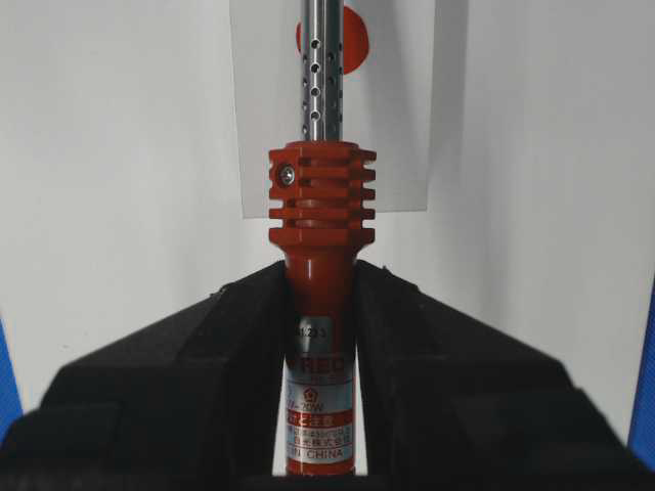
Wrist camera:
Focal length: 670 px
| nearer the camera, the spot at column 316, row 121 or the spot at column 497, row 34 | the spot at column 316, row 121 |
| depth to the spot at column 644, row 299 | 24 cm |
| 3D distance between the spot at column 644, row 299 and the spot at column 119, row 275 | 18 cm |
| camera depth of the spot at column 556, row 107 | 21 cm |
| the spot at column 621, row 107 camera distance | 21 cm |
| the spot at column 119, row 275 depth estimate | 22 cm |
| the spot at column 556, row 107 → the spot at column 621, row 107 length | 2 cm |
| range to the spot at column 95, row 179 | 21 cm |
